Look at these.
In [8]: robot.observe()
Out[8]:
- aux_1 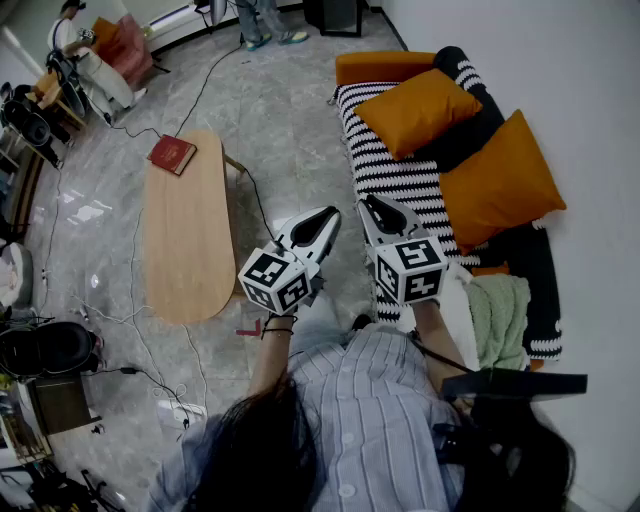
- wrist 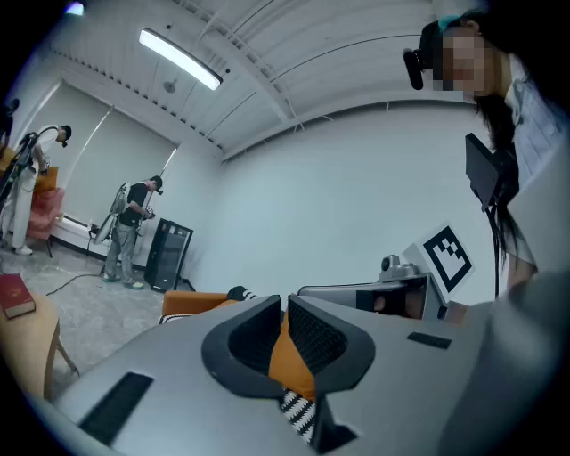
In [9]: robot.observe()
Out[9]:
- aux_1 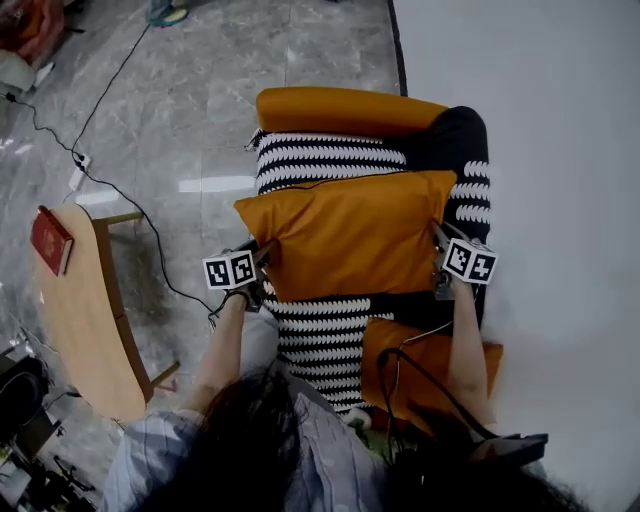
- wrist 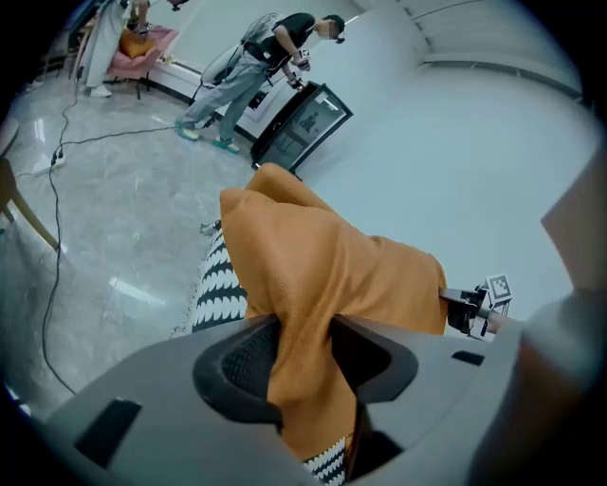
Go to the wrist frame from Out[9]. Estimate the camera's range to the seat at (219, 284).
29cm.
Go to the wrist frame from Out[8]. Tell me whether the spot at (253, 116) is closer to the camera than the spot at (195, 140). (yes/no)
Yes.
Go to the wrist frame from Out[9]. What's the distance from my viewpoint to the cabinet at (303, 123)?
108cm.
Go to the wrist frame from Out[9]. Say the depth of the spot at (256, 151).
147cm.
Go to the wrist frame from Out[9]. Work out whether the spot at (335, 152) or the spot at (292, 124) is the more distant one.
The spot at (335, 152).
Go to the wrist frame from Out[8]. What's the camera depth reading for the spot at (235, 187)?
206cm.
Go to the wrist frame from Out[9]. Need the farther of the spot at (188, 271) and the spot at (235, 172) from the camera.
The spot at (235, 172).
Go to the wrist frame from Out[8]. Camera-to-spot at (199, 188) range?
244cm.
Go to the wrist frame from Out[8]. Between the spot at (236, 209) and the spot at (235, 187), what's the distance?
48cm.
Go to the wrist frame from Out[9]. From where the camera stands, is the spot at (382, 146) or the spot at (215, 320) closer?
The spot at (215, 320).
